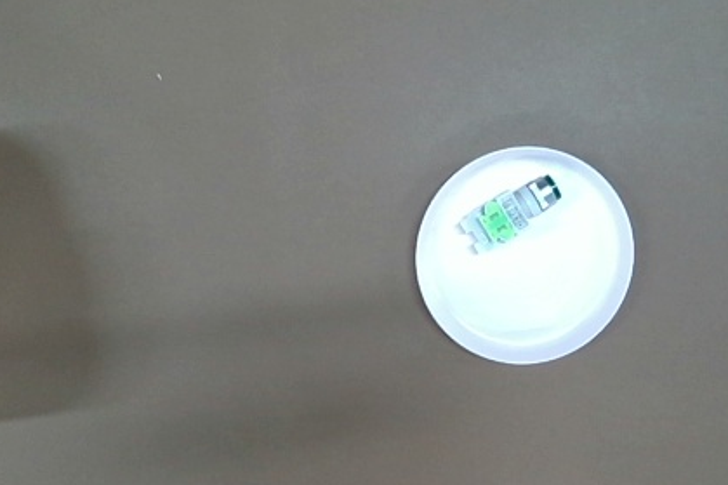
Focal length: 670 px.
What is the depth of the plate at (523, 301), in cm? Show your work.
Real size ≈ 18.5 cm
Edge pixels: (426, 305), (622, 207)
Apparent size = √((622 - 426)² + (305 - 207)²) = 219 px
Distance = focal length × real size / apparent size = 670 × 18.5 / 219 = 56.6 cm
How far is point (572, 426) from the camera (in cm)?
61.8
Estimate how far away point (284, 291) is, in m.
0.603
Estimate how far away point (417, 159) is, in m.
0.576
